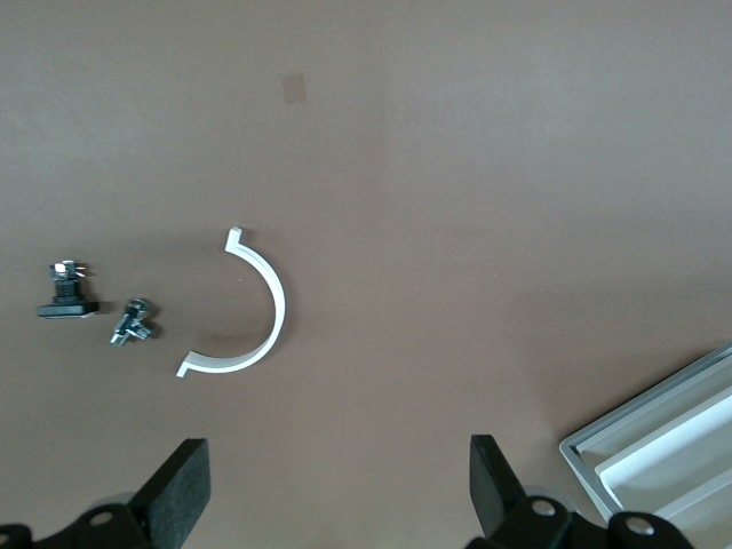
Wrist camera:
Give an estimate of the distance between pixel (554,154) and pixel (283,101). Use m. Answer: 0.312 metres
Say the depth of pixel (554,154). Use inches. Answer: 20.0 inches
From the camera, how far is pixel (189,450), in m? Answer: 0.139 metres
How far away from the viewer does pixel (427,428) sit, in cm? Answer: 59.3 centimetres
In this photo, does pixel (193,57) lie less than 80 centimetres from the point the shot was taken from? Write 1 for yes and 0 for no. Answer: 1
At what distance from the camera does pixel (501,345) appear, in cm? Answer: 56.8 centimetres
